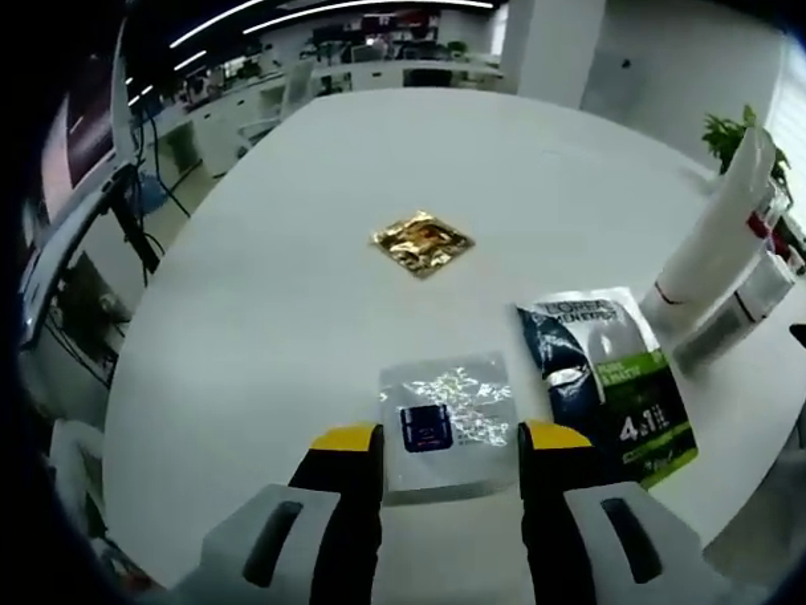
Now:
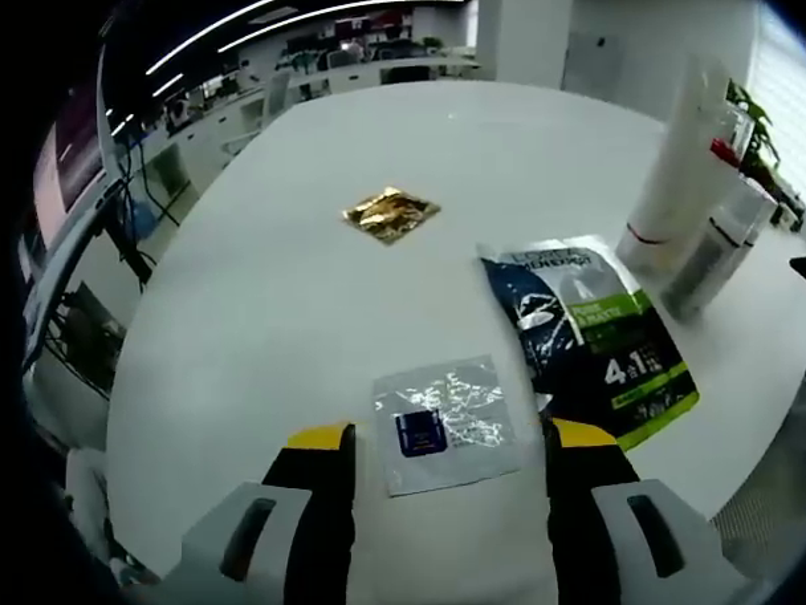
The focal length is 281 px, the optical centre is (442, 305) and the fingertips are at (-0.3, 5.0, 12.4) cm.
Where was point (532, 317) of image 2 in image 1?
[561, 374]
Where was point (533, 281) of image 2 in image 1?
[564, 335]
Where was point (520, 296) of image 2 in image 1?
[550, 349]
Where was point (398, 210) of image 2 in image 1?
[431, 240]
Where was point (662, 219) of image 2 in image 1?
[689, 283]
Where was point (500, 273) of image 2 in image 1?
[534, 325]
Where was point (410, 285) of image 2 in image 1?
[444, 329]
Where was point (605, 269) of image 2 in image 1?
[628, 325]
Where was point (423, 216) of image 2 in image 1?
[457, 250]
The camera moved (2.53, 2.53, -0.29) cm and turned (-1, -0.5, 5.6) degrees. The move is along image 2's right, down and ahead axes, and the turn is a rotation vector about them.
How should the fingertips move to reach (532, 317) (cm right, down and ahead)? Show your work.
Match in image 1: (561, 374)
Lens distortion: too large to triangulate
Estimated depth: about 16.2 cm
Right of the camera: about 5.4 cm
Down from the camera: about 0.7 cm
From the fingertips = (right, down, depth) - fingertips = (5.4, 0.7, 16.2) - (-0.3, 5.0, 12.4) = (5.7, -4.3, 3.8) cm
Between the fingers? no
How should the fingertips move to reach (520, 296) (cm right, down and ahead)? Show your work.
Match in image 1: (550, 349)
Lens distortion: too large to triangulate
Estimated depth: about 17.1 cm
Right of the camera: about 4.9 cm
Down from the camera: about -0.6 cm
From the fingertips = (right, down, depth) - fingertips = (4.9, -0.6, 17.1) - (-0.3, 5.0, 12.4) = (5.2, -5.6, 4.7) cm
Between the fingers? no
